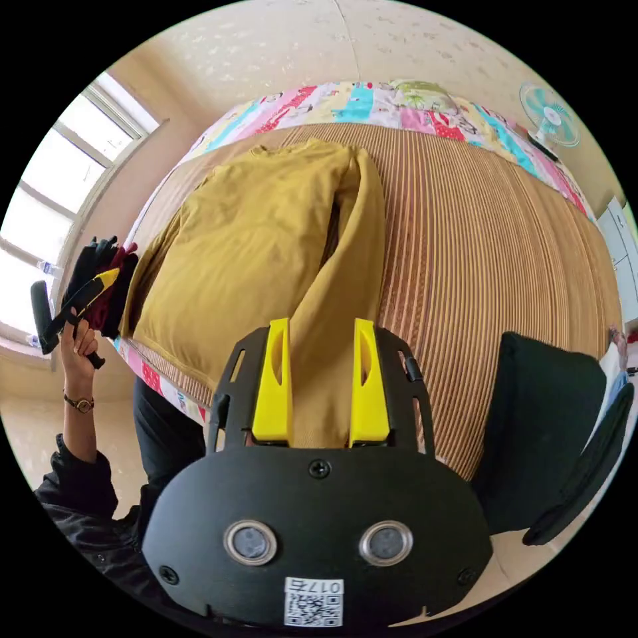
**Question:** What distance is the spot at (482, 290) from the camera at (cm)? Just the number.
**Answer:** 22.7

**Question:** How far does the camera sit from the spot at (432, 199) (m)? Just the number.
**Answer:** 0.275

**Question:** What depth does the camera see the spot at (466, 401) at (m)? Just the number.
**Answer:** 0.206

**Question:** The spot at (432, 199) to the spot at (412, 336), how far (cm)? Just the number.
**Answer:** 27.7

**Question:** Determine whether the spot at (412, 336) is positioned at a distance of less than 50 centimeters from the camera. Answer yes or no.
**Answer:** Yes

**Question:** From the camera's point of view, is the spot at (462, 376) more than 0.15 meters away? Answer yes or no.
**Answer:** Yes

